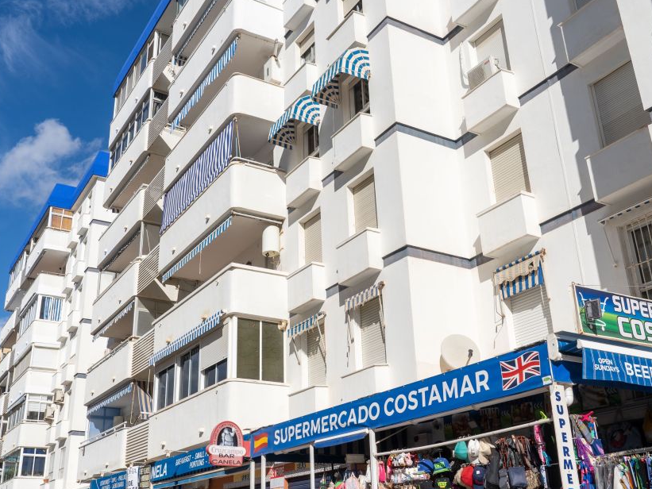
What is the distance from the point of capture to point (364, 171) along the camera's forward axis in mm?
18265

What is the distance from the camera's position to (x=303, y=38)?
23.2 m

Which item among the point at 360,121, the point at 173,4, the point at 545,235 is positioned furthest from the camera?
the point at 173,4

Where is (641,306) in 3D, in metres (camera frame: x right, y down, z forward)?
(4.03, 0.79, 9.73)

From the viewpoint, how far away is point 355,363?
1722 cm

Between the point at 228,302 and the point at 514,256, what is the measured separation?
7590mm

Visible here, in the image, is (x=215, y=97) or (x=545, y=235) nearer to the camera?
(x=545, y=235)

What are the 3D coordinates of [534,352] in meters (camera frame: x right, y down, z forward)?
(2.56, 1.34, 9.32)

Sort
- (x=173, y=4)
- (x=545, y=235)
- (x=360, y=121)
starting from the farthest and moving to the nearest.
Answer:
(x=173, y=4)
(x=360, y=121)
(x=545, y=235)

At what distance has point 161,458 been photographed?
21075 mm

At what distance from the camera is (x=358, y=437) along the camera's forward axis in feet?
40.1

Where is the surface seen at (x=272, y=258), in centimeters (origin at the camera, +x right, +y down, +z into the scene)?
(-156, 40, 2151)

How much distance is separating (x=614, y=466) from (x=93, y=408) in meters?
23.9

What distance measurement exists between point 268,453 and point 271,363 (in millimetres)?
5833

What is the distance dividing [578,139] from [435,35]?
233 inches

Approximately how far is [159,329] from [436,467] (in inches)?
571

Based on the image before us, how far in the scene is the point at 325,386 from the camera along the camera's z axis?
17967 millimetres

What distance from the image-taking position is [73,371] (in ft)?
118

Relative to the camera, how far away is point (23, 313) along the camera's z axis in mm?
46319

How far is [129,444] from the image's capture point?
23809 mm

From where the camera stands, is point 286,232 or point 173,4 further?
point 173,4

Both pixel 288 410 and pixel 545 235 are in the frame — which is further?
pixel 288 410

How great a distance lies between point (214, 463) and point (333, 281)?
18.2 ft
